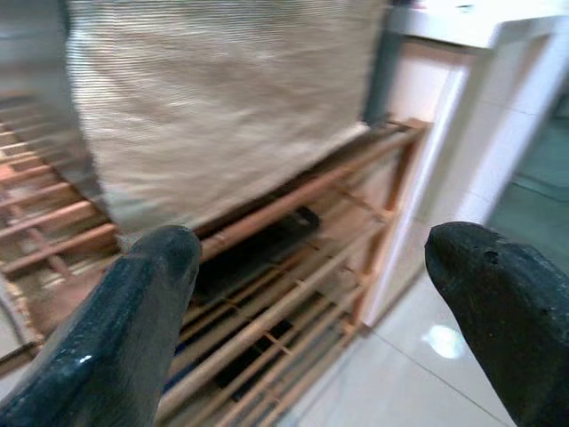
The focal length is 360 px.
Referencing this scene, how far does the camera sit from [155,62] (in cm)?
21.0

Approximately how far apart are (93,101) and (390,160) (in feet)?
1.787

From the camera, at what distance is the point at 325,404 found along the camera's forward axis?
80.3cm

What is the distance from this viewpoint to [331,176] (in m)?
0.412

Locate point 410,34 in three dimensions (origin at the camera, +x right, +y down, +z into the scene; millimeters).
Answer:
(192, -271, 545)

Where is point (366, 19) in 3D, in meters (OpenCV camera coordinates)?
(0.080, -0.189, 0.350)

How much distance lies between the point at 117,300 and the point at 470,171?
3.227 ft

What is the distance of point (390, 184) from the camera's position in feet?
2.223

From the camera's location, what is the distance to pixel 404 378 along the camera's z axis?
850 millimetres

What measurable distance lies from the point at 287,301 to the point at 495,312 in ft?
1.474

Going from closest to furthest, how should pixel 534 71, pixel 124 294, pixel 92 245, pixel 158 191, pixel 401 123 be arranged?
pixel 124 294
pixel 158 191
pixel 92 245
pixel 401 123
pixel 534 71

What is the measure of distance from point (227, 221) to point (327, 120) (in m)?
0.152

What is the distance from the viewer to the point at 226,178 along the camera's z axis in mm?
285

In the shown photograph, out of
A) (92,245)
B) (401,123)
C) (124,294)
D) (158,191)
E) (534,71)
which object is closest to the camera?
(124,294)

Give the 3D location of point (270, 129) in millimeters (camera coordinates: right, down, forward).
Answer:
(-13, -69, 307)

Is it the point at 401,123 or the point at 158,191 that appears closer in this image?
the point at 158,191

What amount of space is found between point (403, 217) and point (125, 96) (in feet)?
1.996

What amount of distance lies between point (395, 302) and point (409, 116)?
576 millimetres

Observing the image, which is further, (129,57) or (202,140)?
(202,140)

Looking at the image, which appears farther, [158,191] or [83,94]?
[158,191]

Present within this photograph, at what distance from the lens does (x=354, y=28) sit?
33.9 cm

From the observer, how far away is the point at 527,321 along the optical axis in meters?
0.065

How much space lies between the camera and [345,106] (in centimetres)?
39.1
